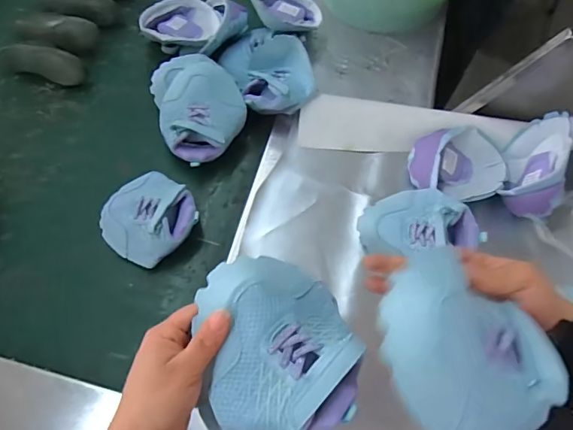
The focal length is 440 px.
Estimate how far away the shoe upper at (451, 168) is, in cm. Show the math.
Edges: (407, 166), (505, 166)
Real span ≈ 14.2 cm
Span in pixels = 505 − 407 = 98 px
Depth = focal length × real span / span in pixels = 440 × 14.2 / 98 = 63.8 cm
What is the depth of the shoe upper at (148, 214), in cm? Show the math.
Edges: (184, 184), (116, 253)
Real span ≈ 13.5 cm
Span in pixels = √((184 − 116)² + (253 − 184)²) = 97 px
Depth = focal length × real span / span in pixels = 440 × 13.5 / 97 = 61.2 cm
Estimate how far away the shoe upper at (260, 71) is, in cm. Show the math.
Edges: (247, 34), (299, 109)
Real span ≈ 14.7 cm
Span in pixels = √((299 − 247)² + (109 − 34)²) = 91 px
Depth = focal length × real span / span in pixels = 440 × 14.7 / 91 = 71.1 cm
